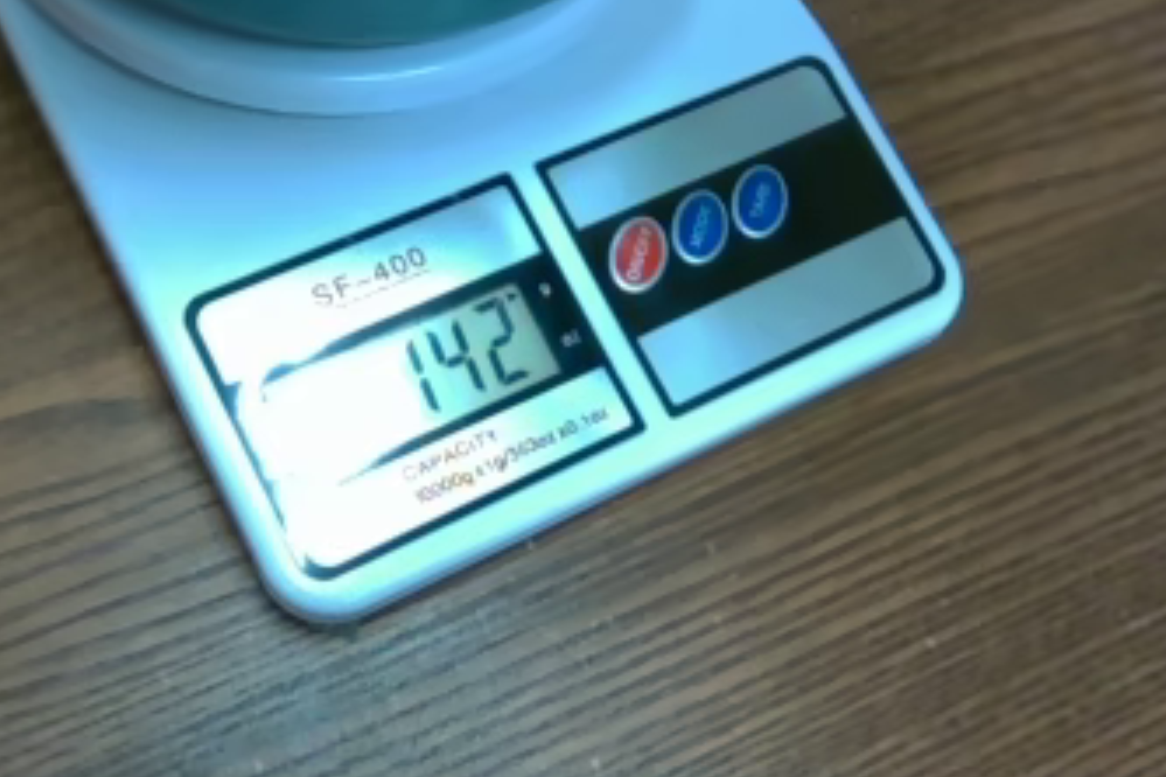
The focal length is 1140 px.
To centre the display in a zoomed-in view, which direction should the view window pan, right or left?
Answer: Left
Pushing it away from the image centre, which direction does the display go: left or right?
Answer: Left
